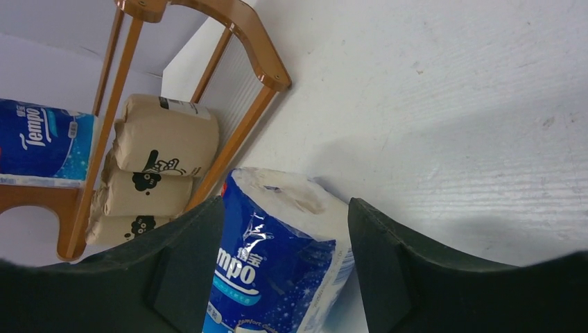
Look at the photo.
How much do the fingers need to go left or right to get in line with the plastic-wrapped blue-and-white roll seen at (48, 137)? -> 11.8 inches left
